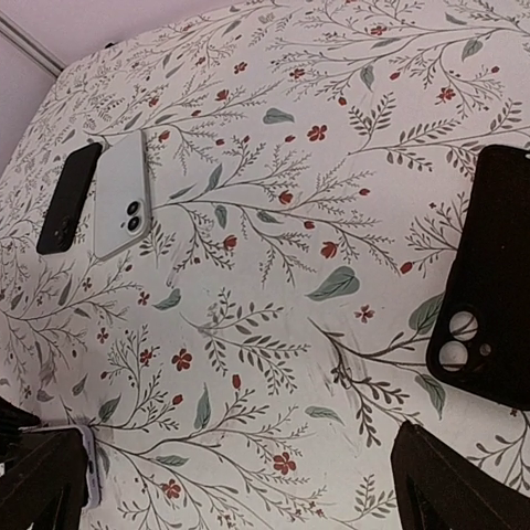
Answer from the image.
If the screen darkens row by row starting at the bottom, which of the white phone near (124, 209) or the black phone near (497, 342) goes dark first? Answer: the black phone
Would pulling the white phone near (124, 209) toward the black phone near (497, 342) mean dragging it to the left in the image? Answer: no
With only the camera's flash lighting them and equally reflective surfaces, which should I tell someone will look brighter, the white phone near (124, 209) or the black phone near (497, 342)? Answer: the black phone
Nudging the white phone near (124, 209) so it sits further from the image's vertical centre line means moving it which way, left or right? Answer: left
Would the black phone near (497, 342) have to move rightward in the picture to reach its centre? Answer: no
